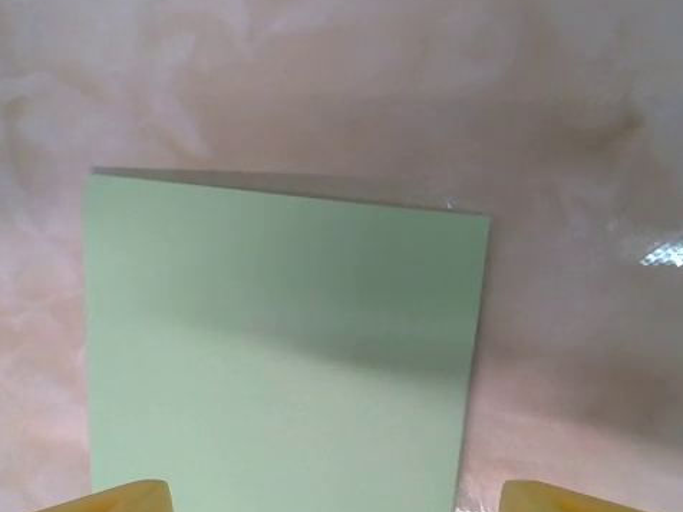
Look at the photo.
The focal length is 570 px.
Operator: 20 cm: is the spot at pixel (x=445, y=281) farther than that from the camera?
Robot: Nope.
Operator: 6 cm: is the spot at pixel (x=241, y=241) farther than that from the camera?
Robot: Yep.
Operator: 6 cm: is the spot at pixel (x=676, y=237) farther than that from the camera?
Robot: Yep.
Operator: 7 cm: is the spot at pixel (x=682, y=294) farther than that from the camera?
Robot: Yep.
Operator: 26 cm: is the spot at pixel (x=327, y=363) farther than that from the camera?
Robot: Nope.
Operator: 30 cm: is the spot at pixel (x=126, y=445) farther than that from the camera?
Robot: Nope.
